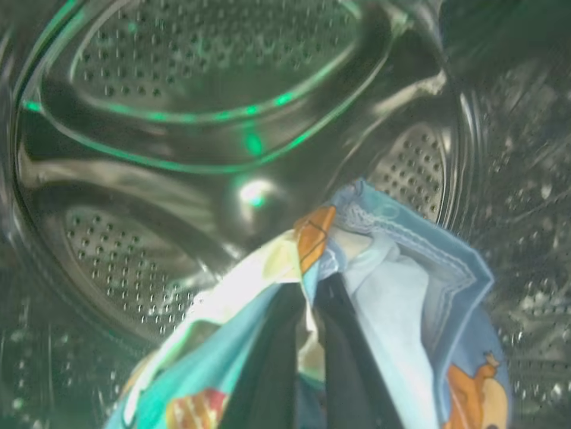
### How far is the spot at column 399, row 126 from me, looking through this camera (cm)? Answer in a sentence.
Relative to the camera, the spot at column 399, row 126 sits at a depth of 32.2 centimetres.

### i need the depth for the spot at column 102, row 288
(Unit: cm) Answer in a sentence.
Relative to the camera, the spot at column 102, row 288 sits at a depth of 35.6 centimetres.

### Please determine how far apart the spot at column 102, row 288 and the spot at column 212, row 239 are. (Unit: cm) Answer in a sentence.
The spot at column 102, row 288 and the spot at column 212, row 239 are 14.3 centimetres apart.

